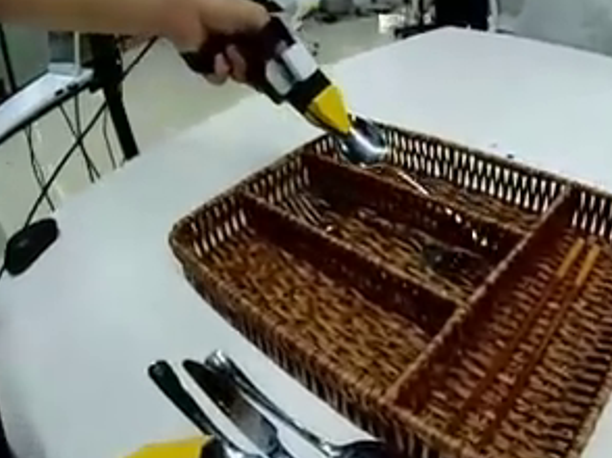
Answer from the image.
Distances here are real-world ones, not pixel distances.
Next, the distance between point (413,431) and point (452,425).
4.5 centimetres
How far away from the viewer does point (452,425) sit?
23.0 centimetres
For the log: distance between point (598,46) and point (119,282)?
105.4 centimetres
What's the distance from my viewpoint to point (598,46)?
80.5 centimetres
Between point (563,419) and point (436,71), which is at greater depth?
point (436,71)
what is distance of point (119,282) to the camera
43.5 centimetres
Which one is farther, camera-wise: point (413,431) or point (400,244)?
point (400,244)
